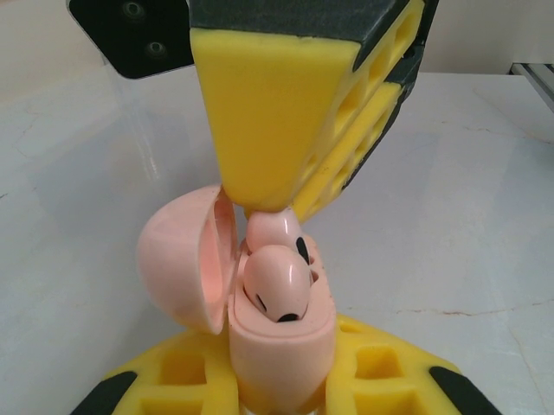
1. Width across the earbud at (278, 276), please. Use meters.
0.014 m
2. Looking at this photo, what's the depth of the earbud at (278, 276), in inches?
2.5 in
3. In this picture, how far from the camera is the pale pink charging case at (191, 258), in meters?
0.061 m
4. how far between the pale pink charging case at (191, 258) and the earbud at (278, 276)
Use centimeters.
1.6 cm
